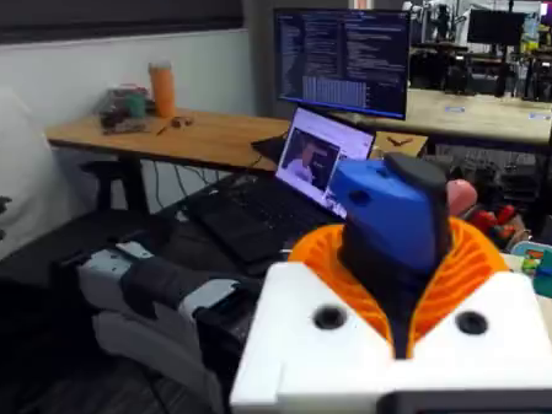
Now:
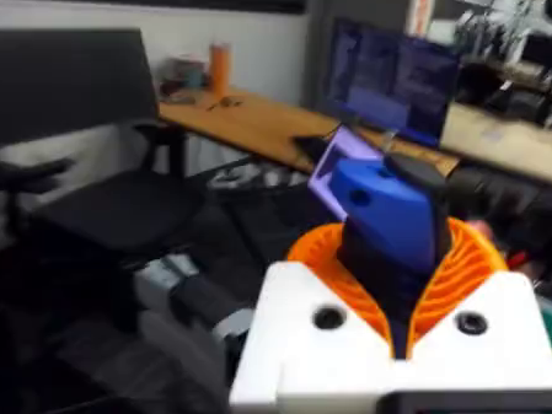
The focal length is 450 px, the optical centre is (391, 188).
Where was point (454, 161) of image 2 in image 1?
[424, 138]
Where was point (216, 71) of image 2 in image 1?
[160, 94]
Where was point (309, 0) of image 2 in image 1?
[247, 15]
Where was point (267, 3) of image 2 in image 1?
[202, 19]
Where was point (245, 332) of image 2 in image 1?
[217, 303]
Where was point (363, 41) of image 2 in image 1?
[306, 26]
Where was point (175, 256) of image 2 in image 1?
[124, 244]
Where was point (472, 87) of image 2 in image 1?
[426, 76]
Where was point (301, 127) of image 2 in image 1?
[260, 132]
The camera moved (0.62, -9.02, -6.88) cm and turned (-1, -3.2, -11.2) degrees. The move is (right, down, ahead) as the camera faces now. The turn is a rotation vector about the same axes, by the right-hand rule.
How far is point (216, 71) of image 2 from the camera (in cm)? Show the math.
In image 1: (160, 94)
Lens distortion: small
With the camera's turn undone = (160, 94) rotated by (1, 3.2, 11.2) degrees = (212, 48)
Parallax in y = 48 - 71 = -23 px
Pixels from centre = 48 - 188 = -140 px
Depth = (focal length × move down - pixels from centre × move ahead) / parallax = (450 × (-9.02) - (-140) × (-6.88)) / (-23) = (-4059 - 963.2) / (-23) = -5022.2 / (-23) = 218.4 cm
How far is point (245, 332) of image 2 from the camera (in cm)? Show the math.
In image 1: (217, 303)
Lens distortion: small
With the camera's turn undone = (217, 303) rotated by (1, 3.2, 11.2) degrees = (228, 260)
Parallax in y = 260 - 332 = -72 px
Pixels from centre = 260 - 188 = 72 px
Depth = (focal length × move down - pixels from centre × move ahead) / parallax = (450 × (-9.02) - 72 × (-6.88)) / (-72) = (-4059 - (-495.36)) / (-72) = -3563.64 / (-72) = 49.5 cm
